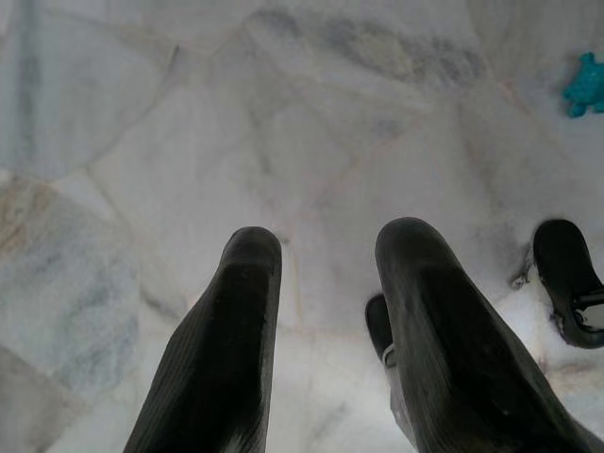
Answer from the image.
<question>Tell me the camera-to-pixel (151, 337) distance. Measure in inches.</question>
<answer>26.9 inches</answer>
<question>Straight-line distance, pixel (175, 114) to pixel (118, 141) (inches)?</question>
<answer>4.5 inches</answer>
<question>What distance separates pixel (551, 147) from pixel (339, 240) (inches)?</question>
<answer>13.9 inches</answer>
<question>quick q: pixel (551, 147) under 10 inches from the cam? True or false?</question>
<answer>false</answer>
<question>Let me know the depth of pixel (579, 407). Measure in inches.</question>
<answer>23.0 inches</answer>
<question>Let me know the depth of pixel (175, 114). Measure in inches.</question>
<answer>26.5 inches</answer>
